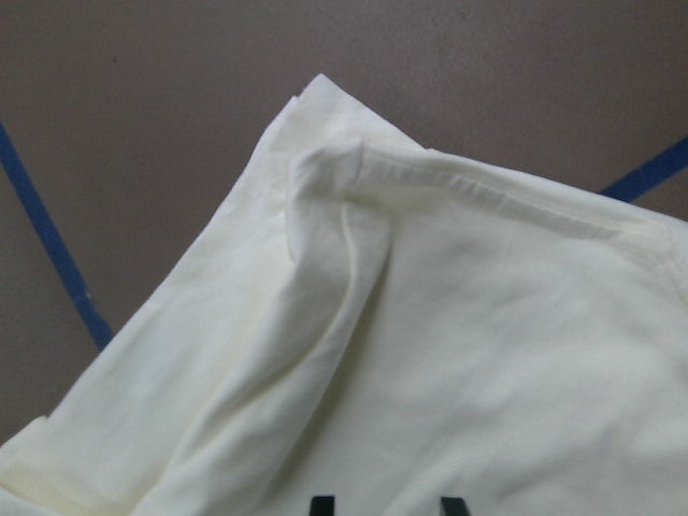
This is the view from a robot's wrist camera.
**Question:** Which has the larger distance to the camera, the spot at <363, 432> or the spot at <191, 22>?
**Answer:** The spot at <191, 22>.

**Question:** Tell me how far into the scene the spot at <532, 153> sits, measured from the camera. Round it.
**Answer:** 20cm.

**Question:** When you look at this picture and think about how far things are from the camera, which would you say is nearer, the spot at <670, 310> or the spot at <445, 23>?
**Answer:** The spot at <670, 310>.

